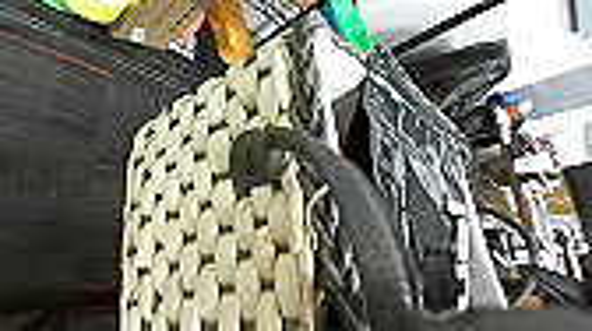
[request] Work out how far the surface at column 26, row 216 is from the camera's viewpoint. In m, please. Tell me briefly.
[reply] Maybe 0.74m.
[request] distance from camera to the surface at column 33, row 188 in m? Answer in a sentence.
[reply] I'd say 0.76m.
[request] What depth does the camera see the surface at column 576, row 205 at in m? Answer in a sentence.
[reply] That's 1.75m.
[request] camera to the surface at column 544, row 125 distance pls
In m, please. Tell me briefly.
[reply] Depth: 2.02m.
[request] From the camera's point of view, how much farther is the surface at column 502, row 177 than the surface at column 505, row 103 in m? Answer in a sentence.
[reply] Depth difference is 0.51m.
